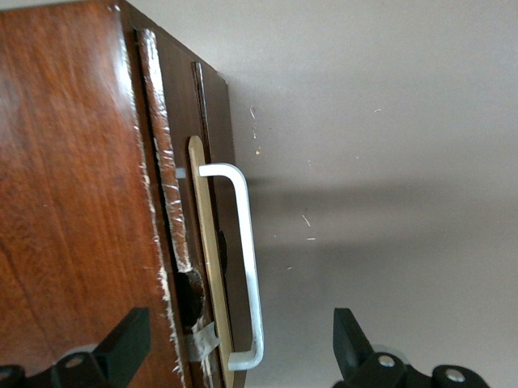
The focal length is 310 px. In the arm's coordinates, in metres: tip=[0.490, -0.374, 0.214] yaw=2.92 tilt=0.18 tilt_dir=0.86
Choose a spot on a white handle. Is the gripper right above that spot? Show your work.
White handle: at (239, 360)
Going straight down, the gripper lands at: (255, 259)
Offset right in the image ≈ -0.013 m
Offset up in the image ≈ -0.081 m
Image right, in the arm's axes = (cos(yaw), sin(yaw)) = (cos(2.92), sin(2.92)) = (-0.976, 0.220)
Image up, in the arm's axes = (-sin(yaw), cos(yaw)) = (-0.220, -0.976)
Move = offset right × image right + offset up × image up = -0.013 × (-0.976, 0.220) + (-0.081) × (-0.220, -0.976) = (0.031, 0.076) m
Target = tip + move = (0.490, -0.374) + (0.031, 0.076) = (0.521, -0.298) m
Distance to move = √(0.031² + 0.076²) = 0.082 m
Lined up (within 0.02 m)? 0.082 ≥ 0.02, so no
